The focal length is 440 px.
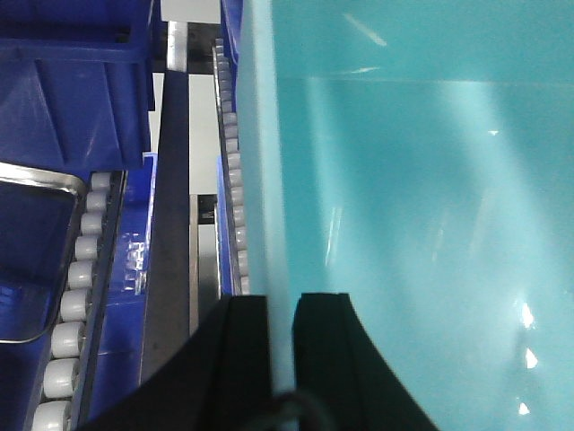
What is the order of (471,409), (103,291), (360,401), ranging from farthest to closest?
(103,291) → (471,409) → (360,401)

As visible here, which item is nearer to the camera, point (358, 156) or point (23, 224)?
point (358, 156)

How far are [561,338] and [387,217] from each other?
0.307 feet

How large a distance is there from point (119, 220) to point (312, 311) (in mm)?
498

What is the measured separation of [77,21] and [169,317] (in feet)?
1.036

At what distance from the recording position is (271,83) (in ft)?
0.449

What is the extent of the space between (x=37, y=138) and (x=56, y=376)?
0.272 m

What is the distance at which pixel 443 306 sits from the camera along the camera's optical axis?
0.652 feet

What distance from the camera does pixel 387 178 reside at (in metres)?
0.211

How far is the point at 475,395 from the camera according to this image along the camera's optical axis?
190mm

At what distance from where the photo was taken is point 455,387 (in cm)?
19.0

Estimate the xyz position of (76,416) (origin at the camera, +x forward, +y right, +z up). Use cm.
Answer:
(36.5, -16.3, -18.0)

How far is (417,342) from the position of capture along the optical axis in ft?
0.632

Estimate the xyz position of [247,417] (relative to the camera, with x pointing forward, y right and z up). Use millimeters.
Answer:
(74, -5, -36)

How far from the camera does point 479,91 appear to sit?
231 millimetres

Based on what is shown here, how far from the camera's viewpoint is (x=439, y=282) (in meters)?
0.201

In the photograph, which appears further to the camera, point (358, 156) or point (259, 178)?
point (358, 156)

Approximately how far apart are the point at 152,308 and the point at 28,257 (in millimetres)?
186

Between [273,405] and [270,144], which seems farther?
[270,144]

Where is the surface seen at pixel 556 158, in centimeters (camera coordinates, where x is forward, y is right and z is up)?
(21.9, 13.8, 1.9)

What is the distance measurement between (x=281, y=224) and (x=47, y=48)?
0.416 meters

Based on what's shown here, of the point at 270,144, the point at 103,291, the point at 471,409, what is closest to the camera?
the point at 270,144

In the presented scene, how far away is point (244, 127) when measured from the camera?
18.0 centimetres
